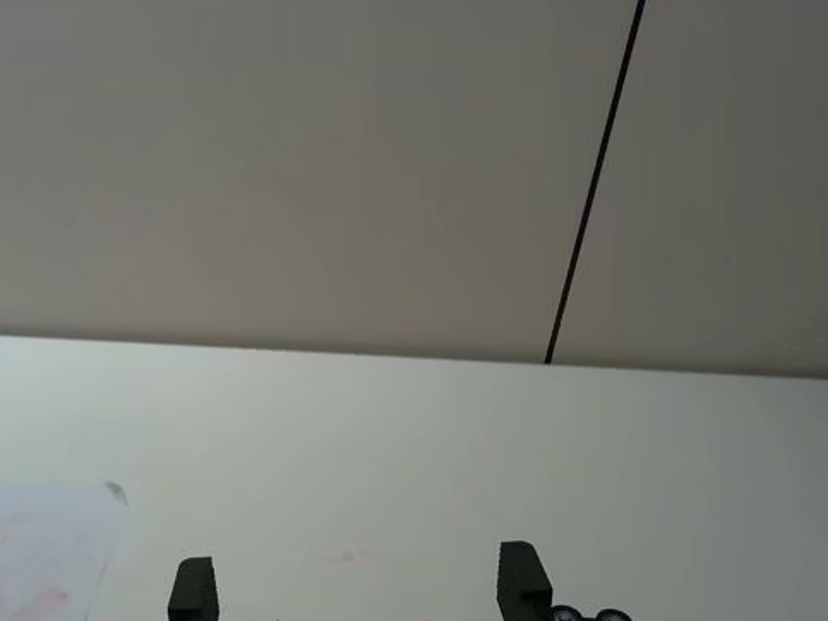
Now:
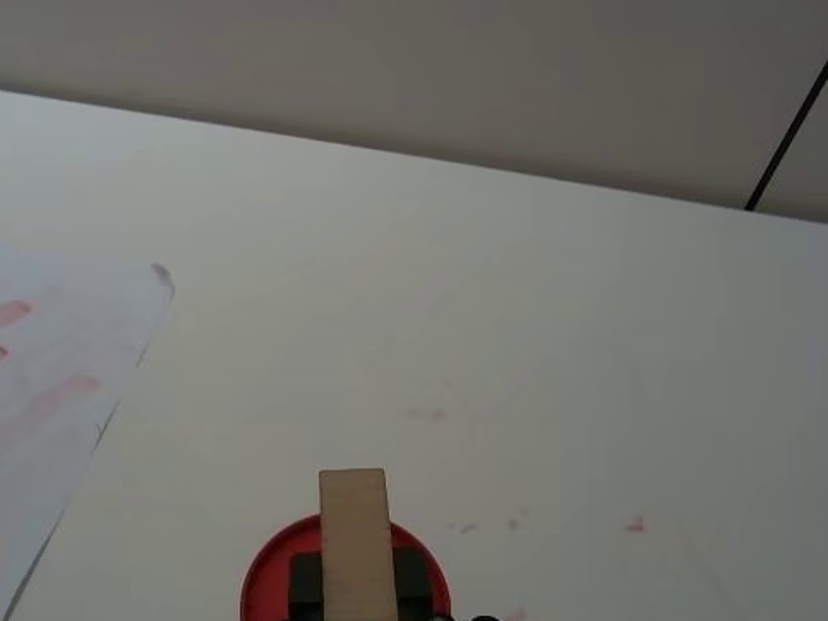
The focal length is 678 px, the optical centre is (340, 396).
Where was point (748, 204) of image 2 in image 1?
[546, 358]
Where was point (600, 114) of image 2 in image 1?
[424, 310]
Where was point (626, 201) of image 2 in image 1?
[454, 371]
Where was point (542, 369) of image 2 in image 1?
[414, 512]
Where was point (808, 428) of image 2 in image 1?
[611, 527]
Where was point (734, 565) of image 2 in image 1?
out of view
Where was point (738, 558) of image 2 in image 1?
out of view
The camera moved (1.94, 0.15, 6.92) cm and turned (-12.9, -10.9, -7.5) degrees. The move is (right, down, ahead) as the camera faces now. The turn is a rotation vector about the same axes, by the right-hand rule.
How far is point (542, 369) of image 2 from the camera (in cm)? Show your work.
In image 1: (414, 512)
Lens distortion: small
With the camera's turn undone = (414, 512) rotated by (12.9, 10.9, 7.5) degrees = (541, 377)
Parallax in y = 377 - 369 = 8 px, too small to triangulate
Depth by eye ~ 28.2 cm
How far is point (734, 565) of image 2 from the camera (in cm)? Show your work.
In image 1: out of view, so can't triangulate
Depth by eye ~ 22.6 cm
